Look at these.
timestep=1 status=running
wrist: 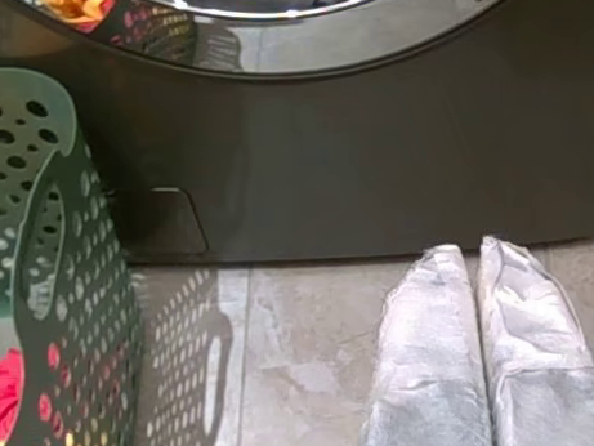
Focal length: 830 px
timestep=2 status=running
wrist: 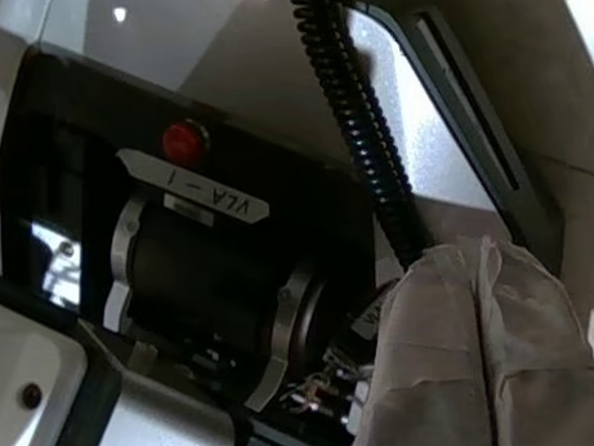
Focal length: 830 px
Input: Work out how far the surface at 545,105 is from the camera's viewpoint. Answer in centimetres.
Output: Around 68.0 centimeters
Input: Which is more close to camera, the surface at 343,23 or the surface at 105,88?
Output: The surface at 343,23
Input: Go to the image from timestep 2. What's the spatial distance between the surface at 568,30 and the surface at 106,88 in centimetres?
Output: Around 35.3 centimeters
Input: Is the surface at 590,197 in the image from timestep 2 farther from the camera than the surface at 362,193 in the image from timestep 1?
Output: Nope
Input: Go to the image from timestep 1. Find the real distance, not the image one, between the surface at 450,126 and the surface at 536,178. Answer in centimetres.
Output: Around 12.0 centimeters
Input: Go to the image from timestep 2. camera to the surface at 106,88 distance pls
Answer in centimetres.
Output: Around 59.7 centimeters
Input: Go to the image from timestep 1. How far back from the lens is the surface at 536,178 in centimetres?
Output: Around 81.0 centimeters
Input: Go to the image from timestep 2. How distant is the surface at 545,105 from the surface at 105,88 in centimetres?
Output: Around 34.4 centimeters
